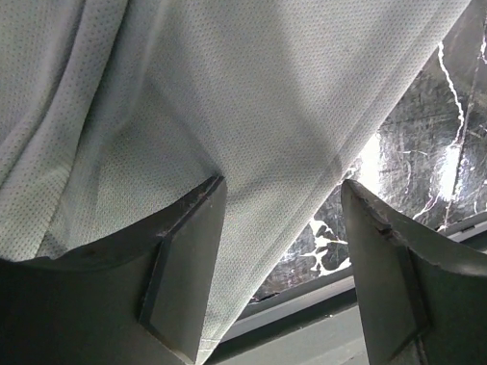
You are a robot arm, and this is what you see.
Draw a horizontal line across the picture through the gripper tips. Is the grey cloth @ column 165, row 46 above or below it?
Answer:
above
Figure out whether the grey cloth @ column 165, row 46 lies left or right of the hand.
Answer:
left
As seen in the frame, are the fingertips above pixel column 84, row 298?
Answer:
yes
